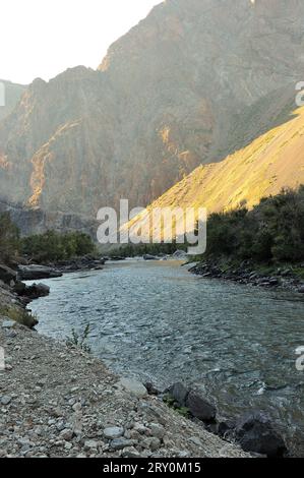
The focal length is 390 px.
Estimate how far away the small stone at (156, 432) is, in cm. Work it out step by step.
Opposite edges: (149, 426), (164, 432)
Actual span ≈ 30.6 cm
Span in the image = √((164 - 149)² + (432 - 426)²) = 16 px
Depth = focal length × actual span / span in the image = 390 × 30.6 / 16 = 745.9 cm
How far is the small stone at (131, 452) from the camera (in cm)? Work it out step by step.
Opposite edges: (121, 454), (140, 453)
Actual span ≈ 31.1 cm
Span in the image = √((140 - 121)² + (454 - 453)²) = 19 px
Depth = focal length × actual span / span in the image = 390 × 31.1 / 19 = 638.4 cm
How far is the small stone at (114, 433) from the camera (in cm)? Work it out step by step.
Opposite edges: (103, 432), (123, 432)
Actual span ≈ 36.2 cm
Span in the image = 123 - 103 = 20 px
Depth = focal length × actual span / span in the image = 390 × 36.2 / 20 = 705.9 cm
